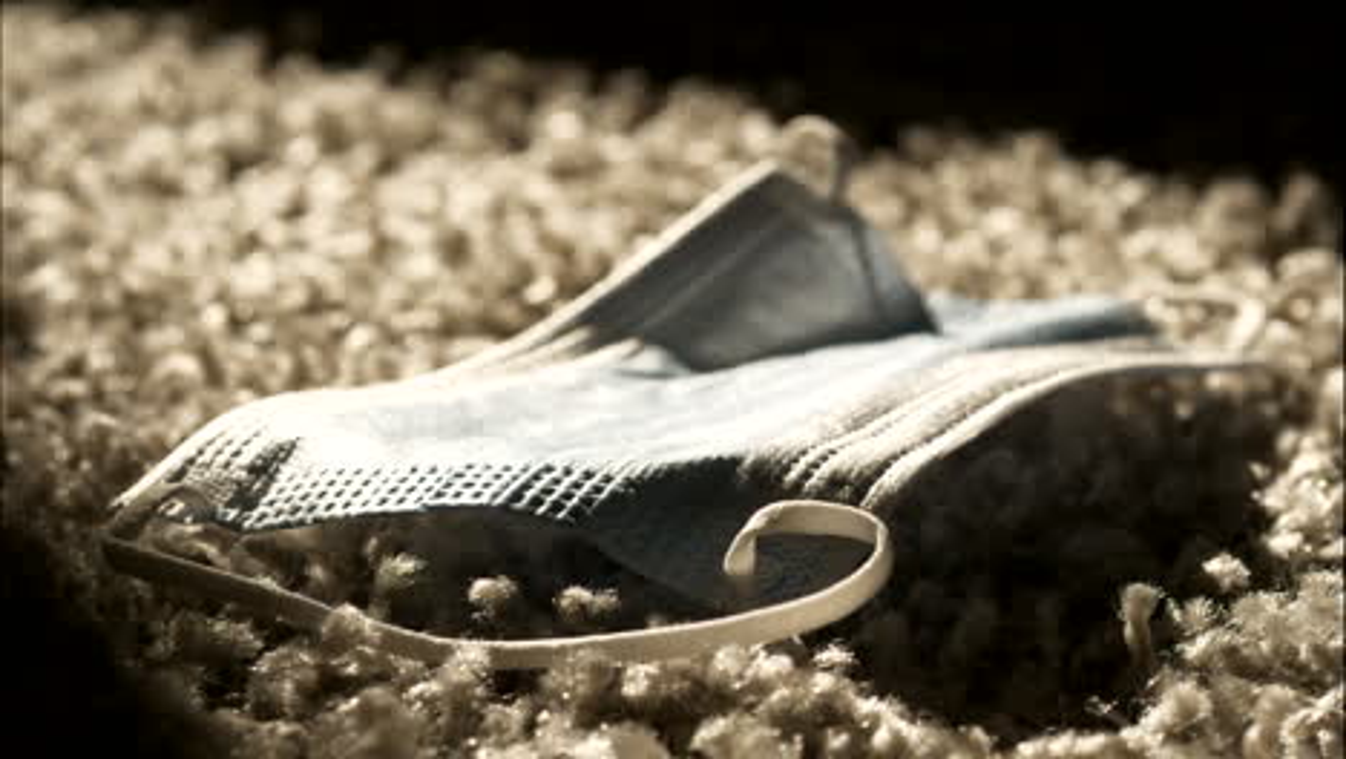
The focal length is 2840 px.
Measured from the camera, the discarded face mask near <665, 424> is 15.3 inches away.
